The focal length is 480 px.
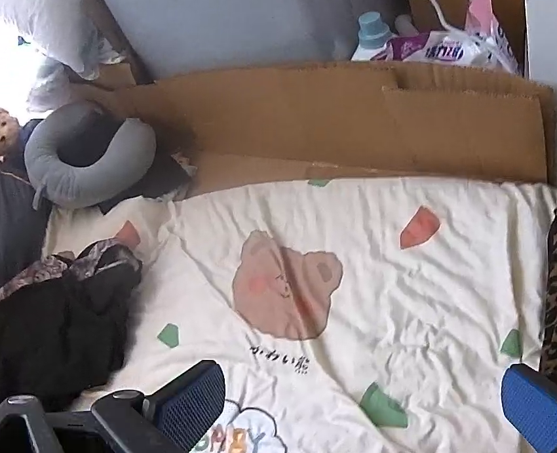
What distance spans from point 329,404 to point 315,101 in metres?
0.49

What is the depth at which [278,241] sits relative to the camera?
0.85m

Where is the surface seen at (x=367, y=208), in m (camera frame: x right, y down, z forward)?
(0.149, -0.031, 0.815)

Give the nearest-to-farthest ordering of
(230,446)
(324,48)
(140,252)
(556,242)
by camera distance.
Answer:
(556,242) → (230,446) → (324,48) → (140,252)

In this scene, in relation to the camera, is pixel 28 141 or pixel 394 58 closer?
pixel 394 58

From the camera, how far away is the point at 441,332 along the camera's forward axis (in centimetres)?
63.7

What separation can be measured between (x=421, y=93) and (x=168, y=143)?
0.66 meters

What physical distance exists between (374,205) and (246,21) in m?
0.39

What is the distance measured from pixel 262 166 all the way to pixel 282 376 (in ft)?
1.53

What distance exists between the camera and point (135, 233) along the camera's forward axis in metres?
0.96

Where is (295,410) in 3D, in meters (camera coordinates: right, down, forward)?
(0.017, 0.256, 0.655)

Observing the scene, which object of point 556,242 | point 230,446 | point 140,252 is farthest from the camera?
point 140,252

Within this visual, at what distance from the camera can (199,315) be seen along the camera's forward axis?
0.82 m

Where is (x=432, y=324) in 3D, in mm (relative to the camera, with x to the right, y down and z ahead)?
(212, 137, 650)

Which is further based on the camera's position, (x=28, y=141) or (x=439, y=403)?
(x=28, y=141)

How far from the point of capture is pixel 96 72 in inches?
37.49

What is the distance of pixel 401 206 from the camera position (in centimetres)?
78.5

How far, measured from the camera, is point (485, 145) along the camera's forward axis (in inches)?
27.12

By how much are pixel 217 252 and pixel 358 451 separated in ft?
1.45

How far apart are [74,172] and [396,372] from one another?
75.0 centimetres

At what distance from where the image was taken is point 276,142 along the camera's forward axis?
3.168ft

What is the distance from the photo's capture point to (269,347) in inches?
28.87

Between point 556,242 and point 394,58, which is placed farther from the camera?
point 394,58
